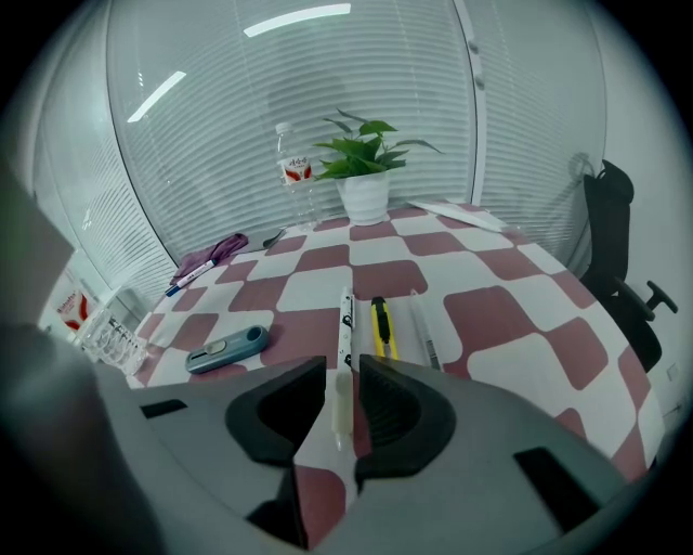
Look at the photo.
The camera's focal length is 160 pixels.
(1) What depth would a depth sensor at the camera report for the surface at <248, 396> (meters)?
Solution: 0.051 metres
(2) Determine whether the surface at <425, 215> is positioned farther from the camera than the surface at <326, 269>.
Solution: yes
(3) The surface at <394, 222> or the surface at <251, 283>, which one's closer?
Solution: the surface at <251, 283>
(4) What's the camera's distance to the surface at <229, 368> (meters)?
Solution: 0.130 metres
